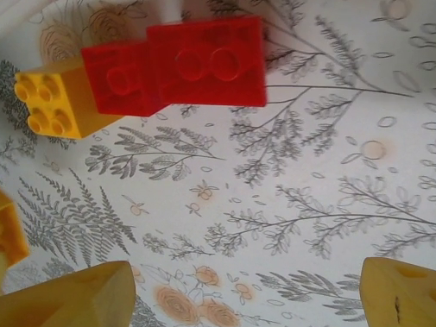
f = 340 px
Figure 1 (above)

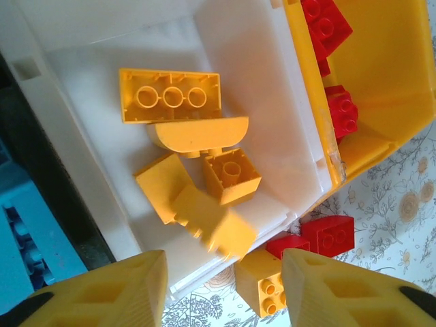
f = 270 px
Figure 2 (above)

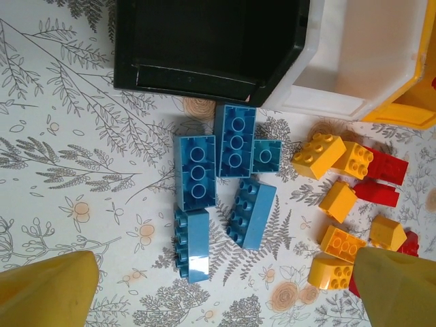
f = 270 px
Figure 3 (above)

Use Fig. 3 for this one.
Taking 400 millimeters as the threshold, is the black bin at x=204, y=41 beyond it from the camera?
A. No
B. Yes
A

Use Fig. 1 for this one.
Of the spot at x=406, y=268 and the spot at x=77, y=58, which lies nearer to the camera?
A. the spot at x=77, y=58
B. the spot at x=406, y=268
B

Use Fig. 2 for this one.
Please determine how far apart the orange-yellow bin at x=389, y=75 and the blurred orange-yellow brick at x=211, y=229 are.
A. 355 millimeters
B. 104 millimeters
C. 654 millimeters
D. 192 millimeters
D

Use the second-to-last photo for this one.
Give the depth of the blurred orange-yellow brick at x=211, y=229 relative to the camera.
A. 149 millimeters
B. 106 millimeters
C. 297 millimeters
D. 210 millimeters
A

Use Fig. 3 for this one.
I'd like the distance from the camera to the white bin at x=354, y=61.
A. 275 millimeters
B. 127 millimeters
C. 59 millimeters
A

